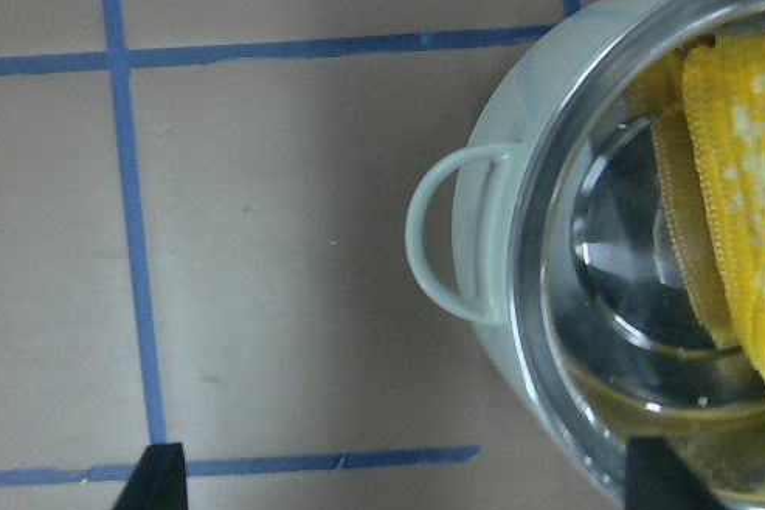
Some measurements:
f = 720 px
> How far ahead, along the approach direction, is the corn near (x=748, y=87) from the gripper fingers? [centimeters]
16.9 cm
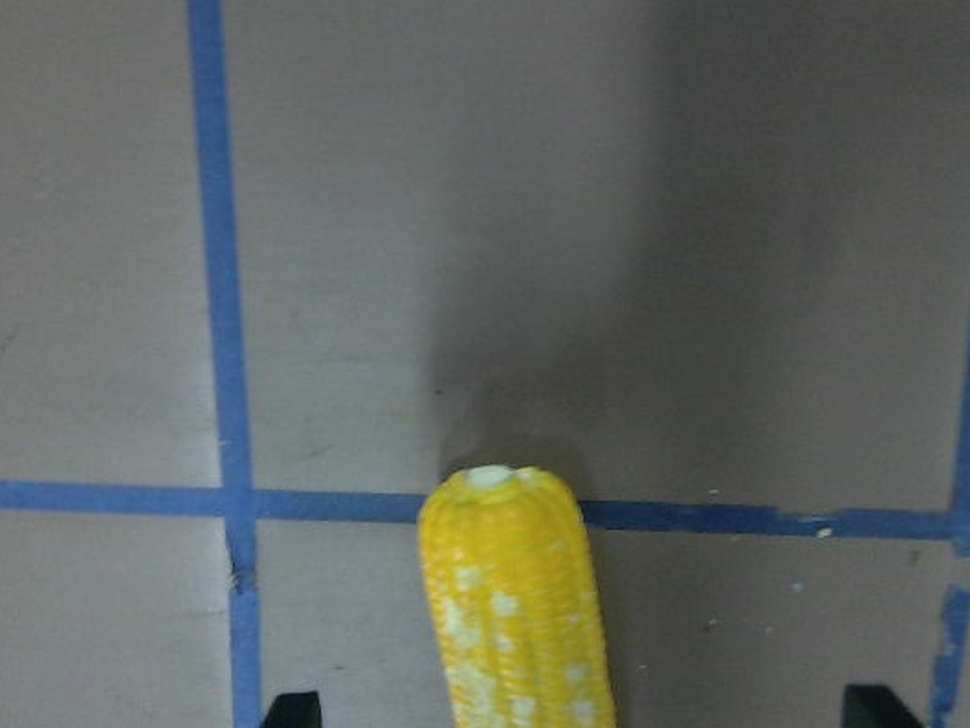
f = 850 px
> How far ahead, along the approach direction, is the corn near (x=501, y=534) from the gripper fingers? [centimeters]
6.5 cm
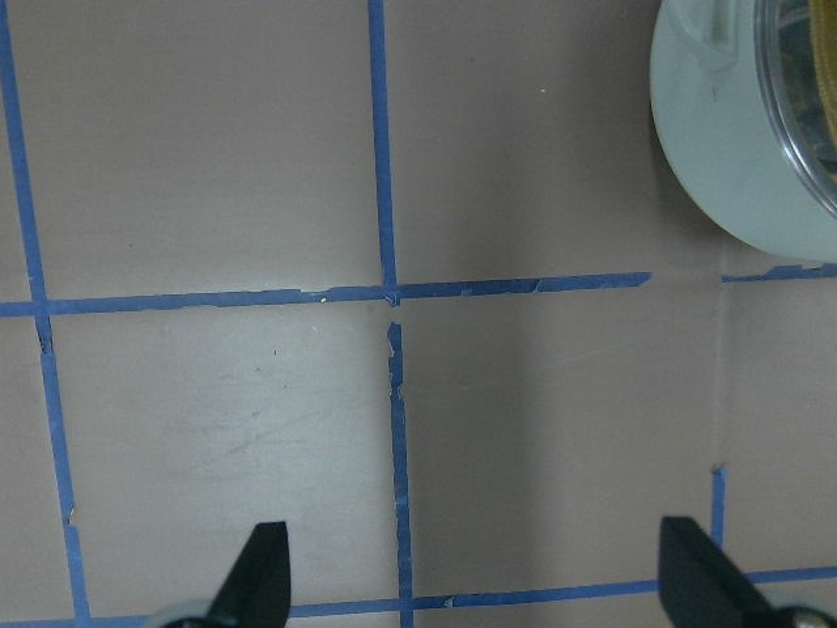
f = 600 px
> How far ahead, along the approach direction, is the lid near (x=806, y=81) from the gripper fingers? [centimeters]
14.2 cm
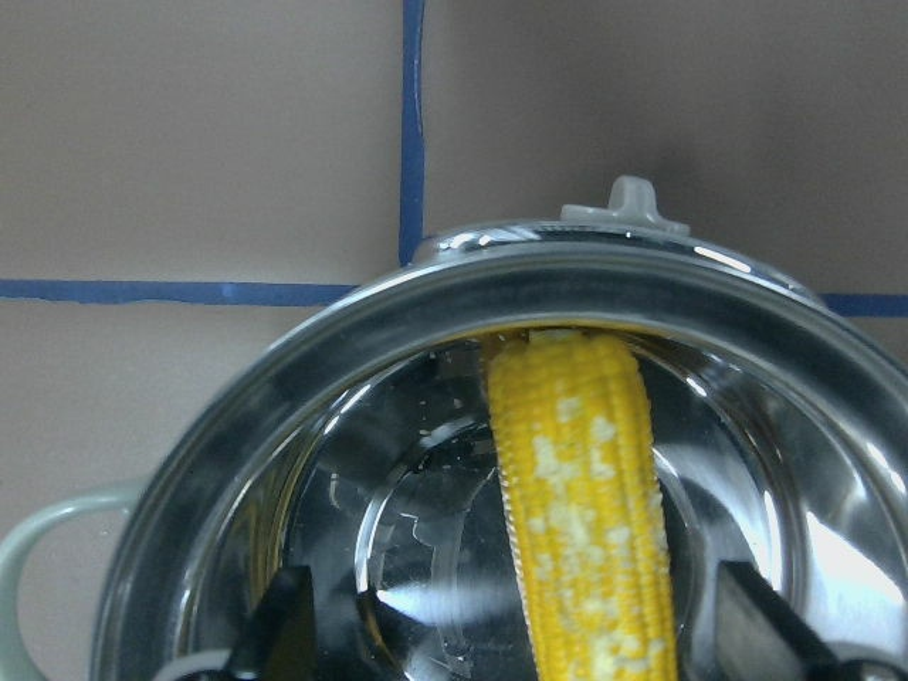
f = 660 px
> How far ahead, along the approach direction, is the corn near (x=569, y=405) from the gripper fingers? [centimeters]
3.7 cm
